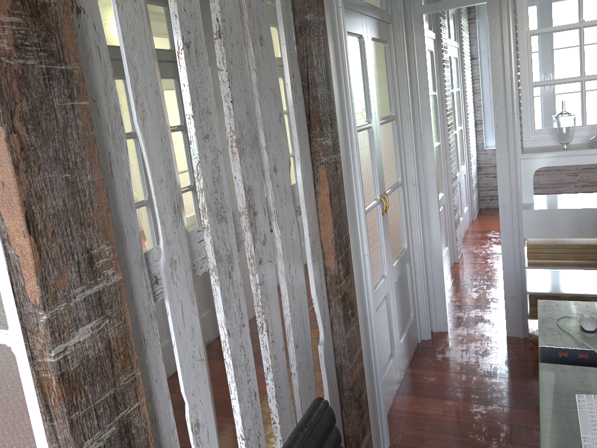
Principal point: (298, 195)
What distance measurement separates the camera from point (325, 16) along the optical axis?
203cm

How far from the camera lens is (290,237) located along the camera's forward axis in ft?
5.79

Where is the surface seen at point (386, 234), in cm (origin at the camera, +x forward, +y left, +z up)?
(288, -49, -22)

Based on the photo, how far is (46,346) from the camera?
850 millimetres

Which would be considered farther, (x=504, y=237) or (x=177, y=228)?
(x=504, y=237)

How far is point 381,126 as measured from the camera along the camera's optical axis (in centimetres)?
293

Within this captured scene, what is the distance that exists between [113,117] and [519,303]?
9.97ft

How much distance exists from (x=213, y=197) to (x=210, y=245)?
13 cm

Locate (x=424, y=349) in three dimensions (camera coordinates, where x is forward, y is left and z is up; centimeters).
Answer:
(340, -83, -101)

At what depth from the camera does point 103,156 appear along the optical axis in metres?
1.02

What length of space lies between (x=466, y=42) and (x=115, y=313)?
6151mm

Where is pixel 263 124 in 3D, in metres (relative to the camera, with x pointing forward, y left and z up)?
(1.63, 0.11, 0.22)

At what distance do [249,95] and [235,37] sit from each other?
0.57ft

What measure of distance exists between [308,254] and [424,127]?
1.78m

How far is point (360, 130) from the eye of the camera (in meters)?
2.55

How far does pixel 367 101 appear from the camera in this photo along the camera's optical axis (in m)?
2.69

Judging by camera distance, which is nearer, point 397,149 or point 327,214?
point 327,214

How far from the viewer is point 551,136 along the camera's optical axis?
338 centimetres

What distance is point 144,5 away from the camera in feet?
3.77

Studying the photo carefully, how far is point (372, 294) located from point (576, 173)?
204 inches

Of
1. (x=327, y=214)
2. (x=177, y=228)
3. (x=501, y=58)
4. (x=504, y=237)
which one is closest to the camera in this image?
(x=177, y=228)

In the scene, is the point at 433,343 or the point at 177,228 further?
the point at 433,343

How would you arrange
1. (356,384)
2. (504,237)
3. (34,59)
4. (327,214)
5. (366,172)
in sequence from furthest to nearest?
(504,237) → (366,172) → (356,384) → (327,214) → (34,59)
